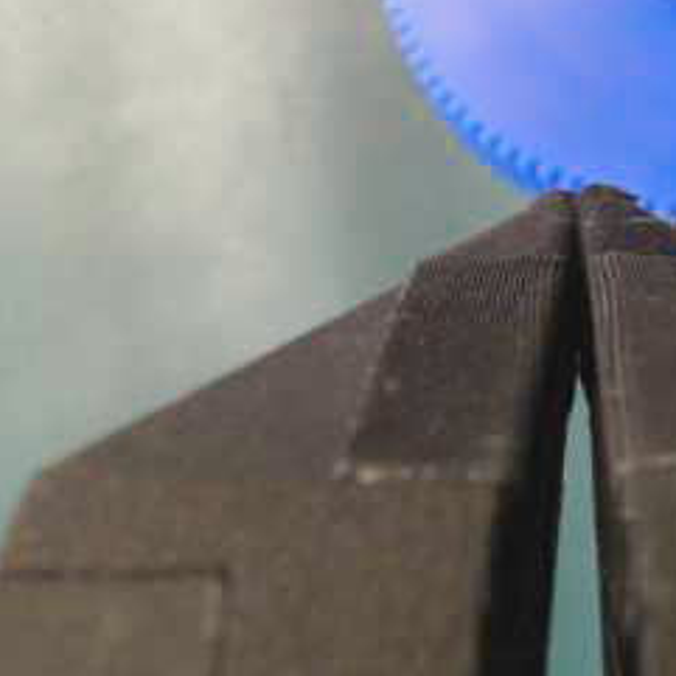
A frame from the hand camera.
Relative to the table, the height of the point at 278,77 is 0.00 m.
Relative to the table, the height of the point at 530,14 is 0.05 m.
